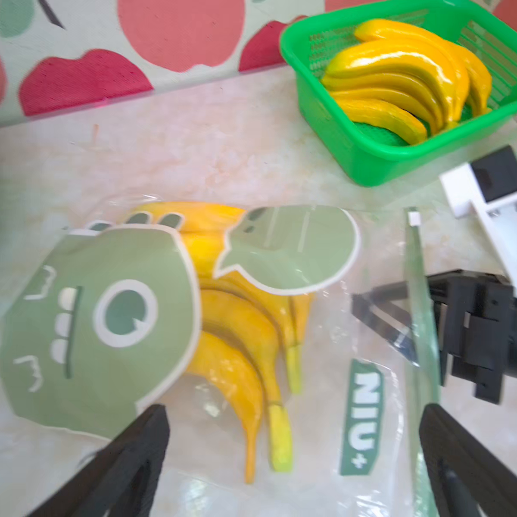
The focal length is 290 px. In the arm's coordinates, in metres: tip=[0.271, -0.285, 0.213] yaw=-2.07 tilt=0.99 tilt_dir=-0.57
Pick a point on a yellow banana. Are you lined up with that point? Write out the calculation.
Yellow banana: at (403, 56)
Spot straight below the gripper: (279, 424)
Offset right in the picture ≈ 0.151 m
Offset up in the picture ≈ 0.398 m
Picture right, in the arm's axes = (cos(yaw), sin(yaw)) = (cos(-2.07), sin(-2.07)) = (-0.479, -0.878)
Picture up, in the arm's axes = (-sin(yaw), cos(yaw)) = (0.878, -0.479)
Move = offset right × picture right + offset up × picture up = 0.151 × (-0.479, -0.878) + 0.398 × (0.878, -0.479) = (0.277, -0.323) m
New position = tip + move = (0.271, -0.285) + (0.277, -0.323) = (0.548, -0.608) m
Length of the move = √(0.277² + (-0.323)²) = 0.426 m
Lined up (within 0.02 m)? 0.426 ≥ 0.02, so no
